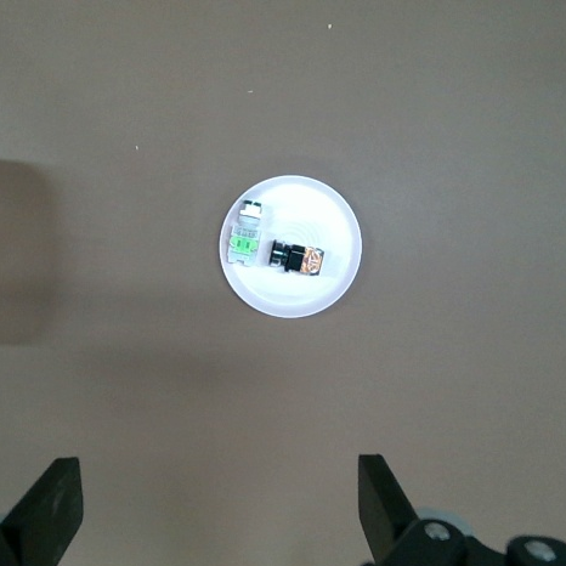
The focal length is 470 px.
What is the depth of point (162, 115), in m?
0.620
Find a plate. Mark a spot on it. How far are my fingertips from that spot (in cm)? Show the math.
Where the fingertips would meet: pixel (219, 464), depth ≈ 16.4 cm
Plate: pixel (305, 213), depth ≈ 61.7 cm
Ahead = object depth − fingertip depth = 61.7 − 16.4 = 45.3 cm
Right of the fingertips ≈ 8.3 cm
Down from the fingertips ≈ -16.5 cm
Distance = √(ahead² + right² + down²) = √(45.3² + 8.3² + (-16.5)²) = 48.9 cm
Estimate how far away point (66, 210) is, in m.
0.642
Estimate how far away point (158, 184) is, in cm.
63.1
